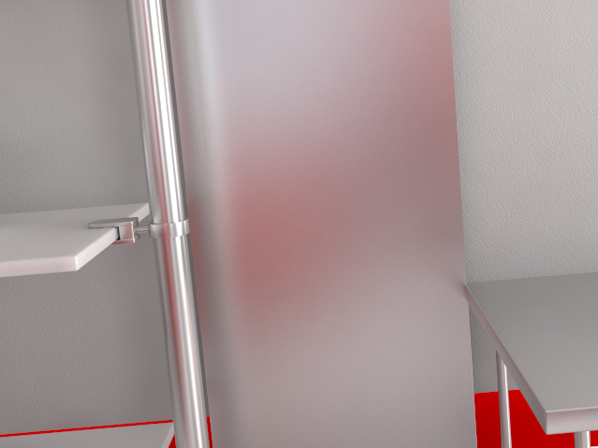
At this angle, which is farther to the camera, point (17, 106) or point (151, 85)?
point (17, 106)

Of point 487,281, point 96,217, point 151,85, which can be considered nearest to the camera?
point 151,85

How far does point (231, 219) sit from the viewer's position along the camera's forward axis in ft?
6.01

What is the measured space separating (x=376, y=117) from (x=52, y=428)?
1048mm

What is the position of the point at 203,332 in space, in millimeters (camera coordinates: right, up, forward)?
(-211, -240, 1880)

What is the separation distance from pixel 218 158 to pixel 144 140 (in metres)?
0.29

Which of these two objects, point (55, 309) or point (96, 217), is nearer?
point (96, 217)

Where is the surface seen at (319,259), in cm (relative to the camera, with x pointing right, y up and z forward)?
(5, -8, 184)

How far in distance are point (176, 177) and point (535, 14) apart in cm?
87

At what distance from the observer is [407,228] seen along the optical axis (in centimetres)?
182

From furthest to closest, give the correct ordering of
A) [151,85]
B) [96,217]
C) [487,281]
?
1. [487,281]
2. [96,217]
3. [151,85]

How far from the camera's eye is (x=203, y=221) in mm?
1835

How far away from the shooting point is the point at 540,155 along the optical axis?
185cm

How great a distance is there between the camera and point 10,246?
1.47 m

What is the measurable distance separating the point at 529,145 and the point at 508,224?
0.62 ft

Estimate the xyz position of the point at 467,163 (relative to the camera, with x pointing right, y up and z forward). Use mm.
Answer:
(382, 138, 1859)

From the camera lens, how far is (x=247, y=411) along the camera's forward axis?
75.2 inches

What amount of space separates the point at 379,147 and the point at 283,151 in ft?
0.69

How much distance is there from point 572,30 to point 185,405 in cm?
114

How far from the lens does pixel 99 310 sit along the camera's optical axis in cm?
195

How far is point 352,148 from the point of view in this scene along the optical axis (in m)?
1.79

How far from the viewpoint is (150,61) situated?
4.94ft
